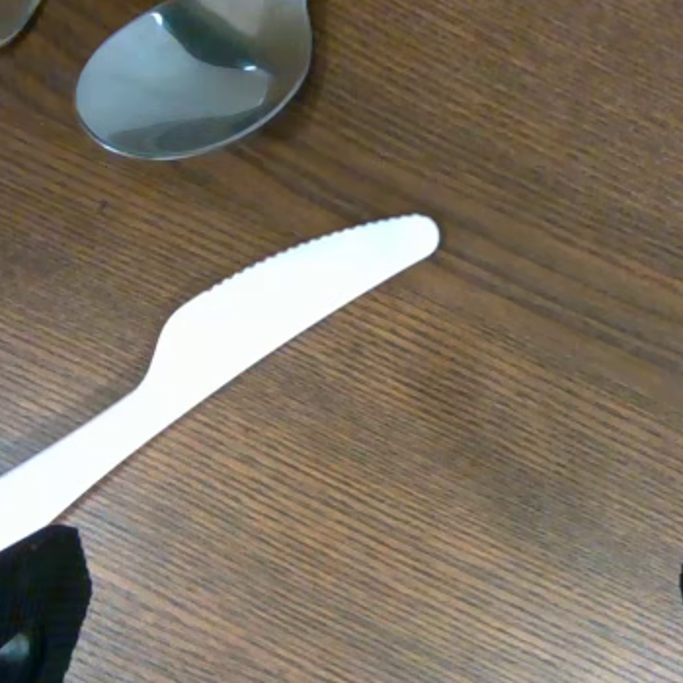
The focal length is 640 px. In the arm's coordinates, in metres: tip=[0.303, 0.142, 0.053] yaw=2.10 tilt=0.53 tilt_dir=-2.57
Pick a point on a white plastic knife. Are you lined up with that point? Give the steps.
White plastic knife: pixel (260, 309)
Where the gripper would land: (393, 486)
Error right in the picture ~ -0.034 m
Error up in the picture ~ 0.044 m
Picture right, in the arm's axes = (cos(yaw), sin(yaw)) = (cos(2.10), sin(2.10)) = (-0.505, 0.863)
Picture up, in the arm's axes = (-sin(yaw), cos(yaw)) = (-0.863, -0.505)
Move = error right * picture right + error up * picture up = -0.034 * (-0.505, 0.863) + 0.044 * (-0.863, -0.505) = (-0.021, -0.052) m
New position = tip + move = (0.303, 0.142) + (-0.021, -0.052) = (0.282, 0.090) m
Length of the move = sqrt((-0.021)**2 + (-0.052)**2) = 0.056 m
Lined up (within 0.02 m)? 0.056 >= 0.02, so no
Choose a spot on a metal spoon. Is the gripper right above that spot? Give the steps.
Metal spoon: pixel (196, 75)
Where the gripper would land: (393, 486)
Error right in the picture ~ -0.051 m
Error up in the picture ~ 0.104 m
Picture right, in the arm's axes = (cos(yaw), sin(yaw)) = (cos(2.10), sin(2.10)) = (-0.505, 0.863)
Picture up, in the arm's axes = (-sin(yaw), cos(yaw)) = (-0.863, -0.505)
Move = error right * picture right + error up * picture up = -0.051 * (-0.505, 0.863) + 0.104 * (-0.863, -0.505) = (-0.064, -0.097) m
New position = tip + move = (0.303, 0.142) + (-0.064, -0.097) = (0.239, 0.045) m
Length of the move = sqrt((-0.064)**2 + (-0.097)**2) = 0.116 m
Lined up (within 0.02 m)? 0.116 >= 0.02, so no
